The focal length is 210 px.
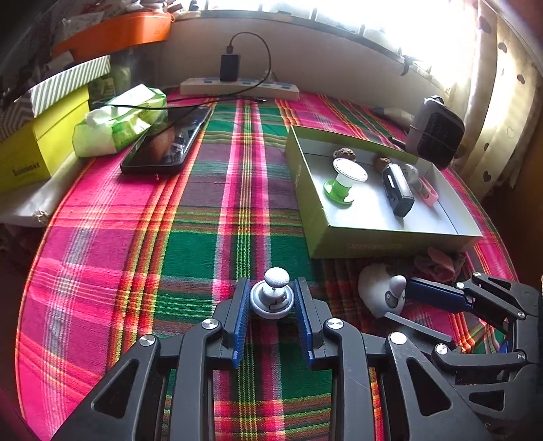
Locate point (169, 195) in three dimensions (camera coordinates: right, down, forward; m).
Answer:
(-0.089, -0.031, 0.166)

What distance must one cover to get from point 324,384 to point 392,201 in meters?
0.186

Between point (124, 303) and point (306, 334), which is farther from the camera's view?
point (124, 303)

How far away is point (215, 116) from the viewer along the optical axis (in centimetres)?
27.7

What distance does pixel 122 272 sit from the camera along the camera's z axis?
0.116 m

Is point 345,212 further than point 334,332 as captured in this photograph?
Yes

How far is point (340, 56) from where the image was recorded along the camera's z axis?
39.3 centimetres

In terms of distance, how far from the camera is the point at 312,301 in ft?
0.310

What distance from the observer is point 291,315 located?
0.398 feet

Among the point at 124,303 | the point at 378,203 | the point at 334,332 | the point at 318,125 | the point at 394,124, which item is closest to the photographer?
the point at 334,332

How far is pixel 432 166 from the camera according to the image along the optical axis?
0.806ft

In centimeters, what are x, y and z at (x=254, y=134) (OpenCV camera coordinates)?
(-2.2, -12.3, 24.8)

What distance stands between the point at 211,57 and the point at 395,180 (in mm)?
512

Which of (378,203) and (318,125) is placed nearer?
(378,203)

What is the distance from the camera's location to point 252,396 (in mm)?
88

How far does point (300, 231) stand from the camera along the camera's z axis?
0.163 m

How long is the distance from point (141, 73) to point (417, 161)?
580mm

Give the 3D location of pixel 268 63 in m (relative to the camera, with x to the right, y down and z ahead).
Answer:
(-0.006, -0.431, 0.415)

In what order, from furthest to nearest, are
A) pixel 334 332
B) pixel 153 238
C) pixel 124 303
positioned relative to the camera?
pixel 153 238 > pixel 124 303 > pixel 334 332

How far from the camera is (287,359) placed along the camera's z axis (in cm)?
10.4

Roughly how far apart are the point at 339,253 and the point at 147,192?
0.169 meters

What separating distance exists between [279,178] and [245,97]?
272mm

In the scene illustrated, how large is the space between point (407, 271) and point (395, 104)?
0.612 m
